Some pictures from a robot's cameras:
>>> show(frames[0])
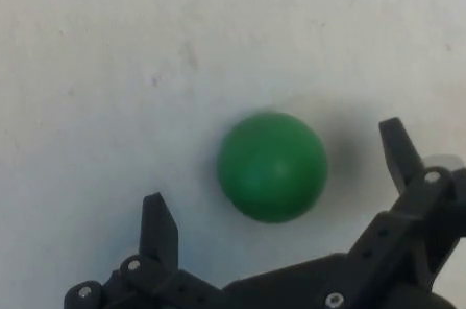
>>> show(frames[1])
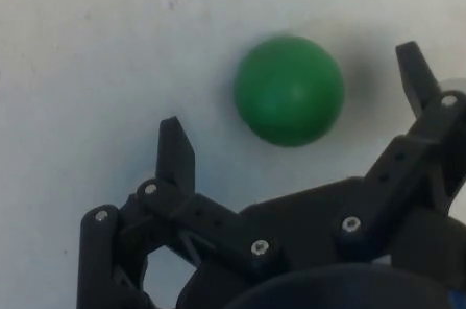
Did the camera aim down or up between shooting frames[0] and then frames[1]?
down
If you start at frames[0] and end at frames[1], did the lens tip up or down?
down
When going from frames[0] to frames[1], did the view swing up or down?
down
